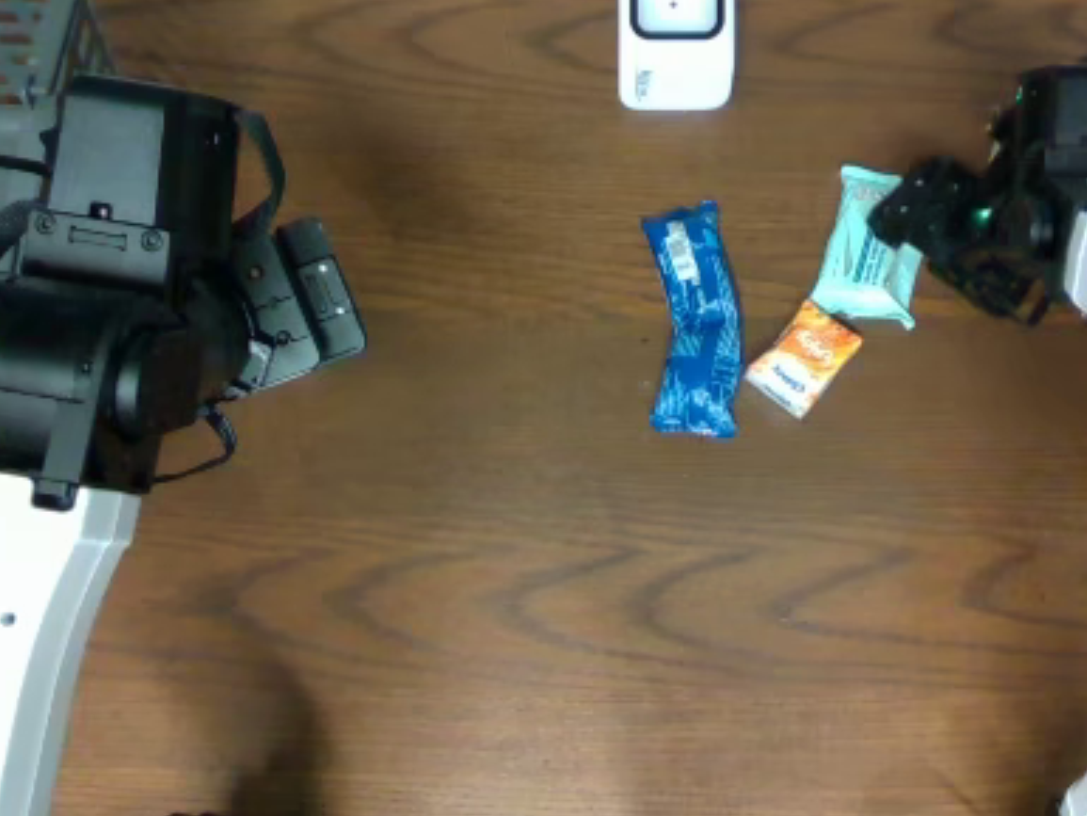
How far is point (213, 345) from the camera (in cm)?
49.8
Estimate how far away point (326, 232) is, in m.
0.599
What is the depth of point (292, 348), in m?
0.578
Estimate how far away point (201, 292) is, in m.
0.521
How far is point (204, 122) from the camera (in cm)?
46.7
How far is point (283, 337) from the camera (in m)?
0.577
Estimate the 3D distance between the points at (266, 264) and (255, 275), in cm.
0.7
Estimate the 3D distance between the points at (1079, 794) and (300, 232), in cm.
49.7
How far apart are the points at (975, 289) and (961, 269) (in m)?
0.019
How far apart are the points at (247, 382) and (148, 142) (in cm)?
15.9
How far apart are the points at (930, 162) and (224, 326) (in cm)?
54.7
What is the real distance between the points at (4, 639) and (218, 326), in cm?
16.6
